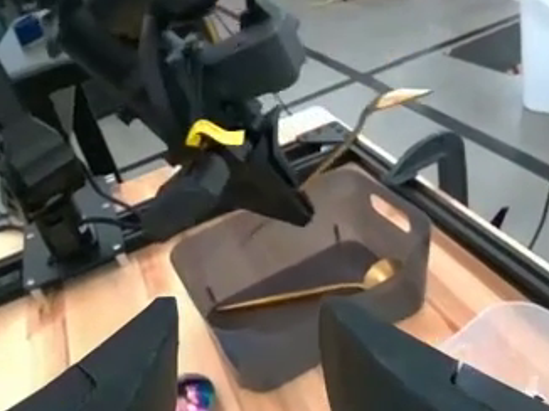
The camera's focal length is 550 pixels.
- what sideways move puts the gripper in line with the iridescent spoon located at (x=196, y=389)? Reply in plain English.
- My estimate is 19 mm to the left.
- Along the gripper's pointing direction, would the iridescent spoon located at (x=196, y=389) lie beyond a 700 mm advance? (yes/no)
- No
- Would the gold spoon located at (x=270, y=300) remain out ahead of the end effector after it moves 600 mm forward? (yes/no)
- No
- lateral offset of the gold spoon located at (x=270, y=300) from the gripper fingers? Reply in plain English.
- 51 mm to the right or so.
- how about the iridescent spoon located at (x=196, y=389), up or down from the gripper axis in the gripper cam? Reply in plain English.
- Down.
